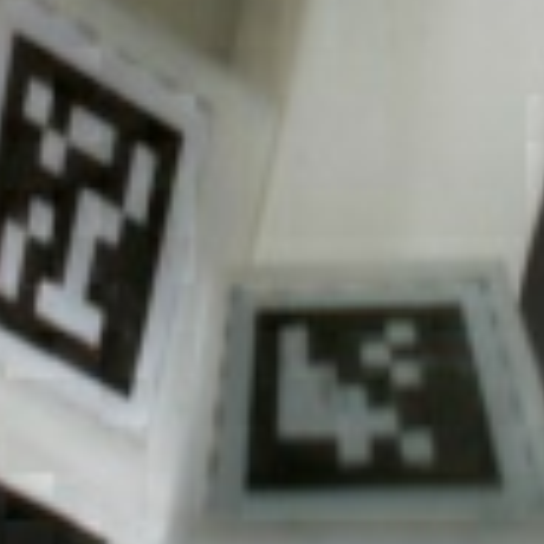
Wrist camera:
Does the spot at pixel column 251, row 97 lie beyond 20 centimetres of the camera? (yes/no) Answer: no
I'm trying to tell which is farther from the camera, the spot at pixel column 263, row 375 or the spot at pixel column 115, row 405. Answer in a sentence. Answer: That would be the spot at pixel column 115, row 405.
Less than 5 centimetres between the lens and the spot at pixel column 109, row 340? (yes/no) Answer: no
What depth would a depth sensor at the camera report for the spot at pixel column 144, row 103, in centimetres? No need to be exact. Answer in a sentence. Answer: It's about 10 centimetres away.
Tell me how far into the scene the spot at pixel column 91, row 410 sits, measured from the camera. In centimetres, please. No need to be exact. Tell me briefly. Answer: About 11 centimetres.
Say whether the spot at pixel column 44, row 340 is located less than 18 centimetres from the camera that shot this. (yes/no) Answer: yes
